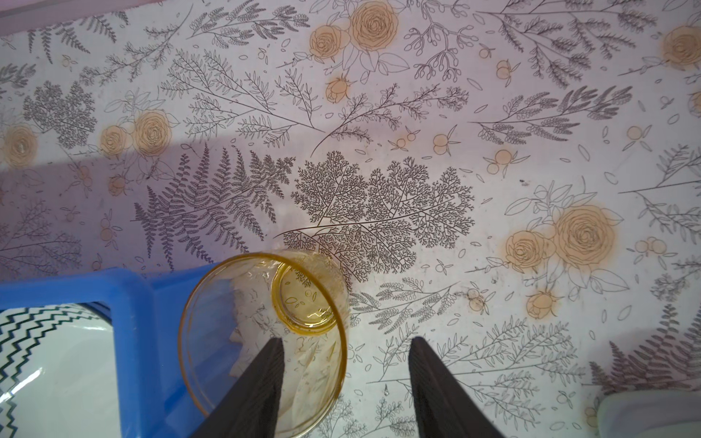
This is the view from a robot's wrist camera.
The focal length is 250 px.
[request] So how far is point 452,285 from the amber tumbler at pixel 303,303 in cm? Digits only.
[reply] 12.0
[request] Need depth of the amber tumbler at pixel 303,303 from the camera. Use cm. Digits only.
[reply] 20.5
[request] Depth to point 393,367, please. Use cm. Digits only.
[reply] 19.6
[request] How far off is point 341,133 from whoever took this picture in cm? Digits only.
[reply] 20.4
[request] Tell me how far into the scene point 409,287 sits, measured from the camera. Use cm. Digits only.
[reply] 19.5
